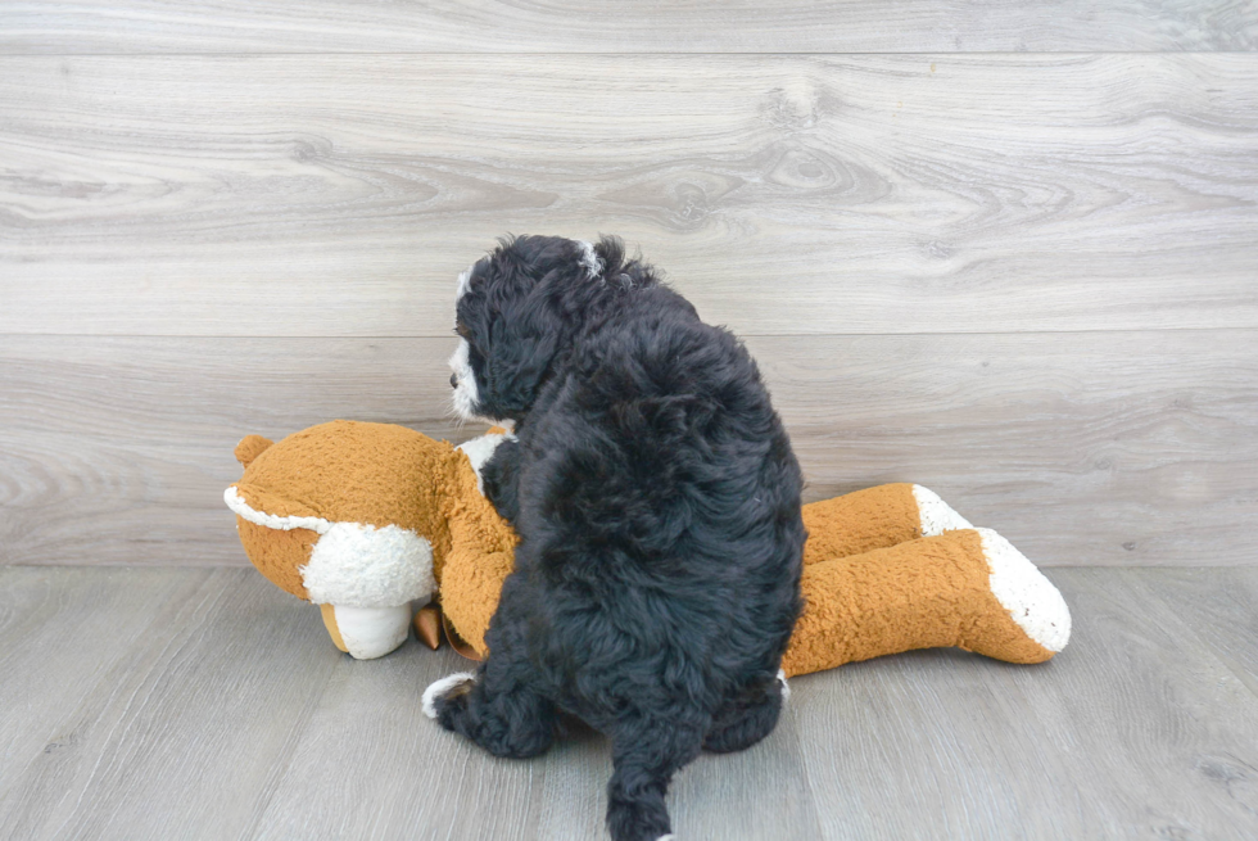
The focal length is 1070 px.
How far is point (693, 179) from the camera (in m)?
0.770
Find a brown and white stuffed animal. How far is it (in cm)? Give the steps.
Position in the image: (462, 556)
Endpoints: (225, 498), (1066, 607)
Size in pixels = √((1066 − 225)² + (607 − 498)²) = 848 px
True size ≈ 55.0 cm
Distance = focal length × true size ÷ size in pixels = 1070 × 55.0 ÷ 848 = 69.4 cm
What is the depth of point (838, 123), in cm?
76.0
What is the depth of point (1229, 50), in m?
0.750
